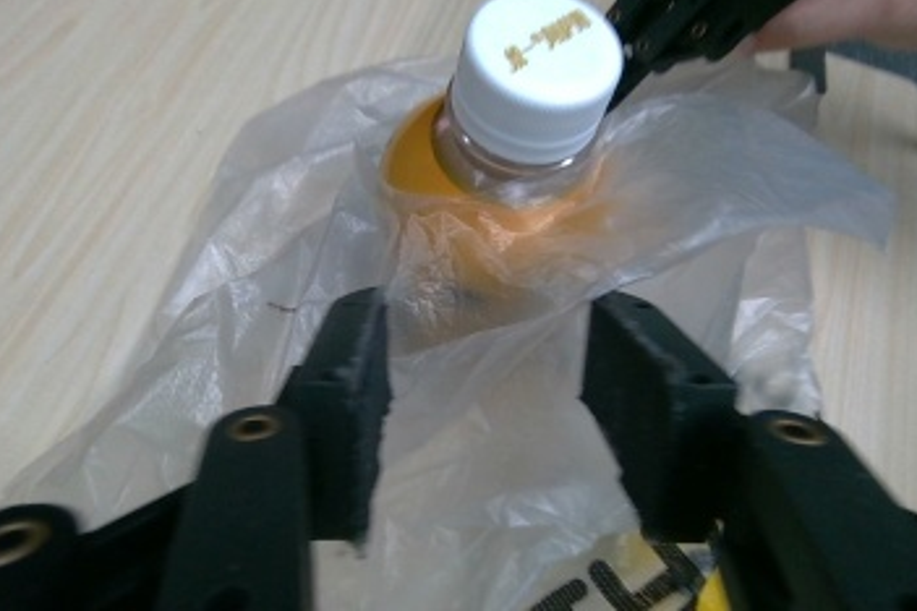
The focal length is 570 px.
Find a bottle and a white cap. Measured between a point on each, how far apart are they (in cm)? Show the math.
Bottle: at (487, 160), depth ≈ 11.4 cm
White cap: at (542, 61), depth ≈ 10.1 cm
Difference across the image ≈ 1.7 cm
Depth difference = 11.4 - 10.1 = 1.3 cm
Total distance = sqrt(difference across the image^2 + depth difference^2) = sqrt(1.7^2 + 1.3^2) = 2.1 cm
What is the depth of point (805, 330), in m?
0.271
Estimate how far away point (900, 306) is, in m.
0.286
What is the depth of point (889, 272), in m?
0.293
